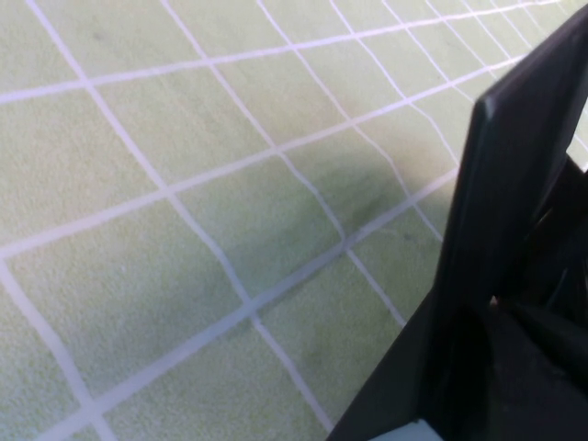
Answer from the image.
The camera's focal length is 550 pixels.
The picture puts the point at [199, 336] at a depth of 5 in.
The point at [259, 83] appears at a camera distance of 8 in.
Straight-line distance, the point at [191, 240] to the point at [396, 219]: 3 in.
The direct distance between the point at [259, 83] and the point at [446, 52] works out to 6 in.
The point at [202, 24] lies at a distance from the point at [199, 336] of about 5 in.
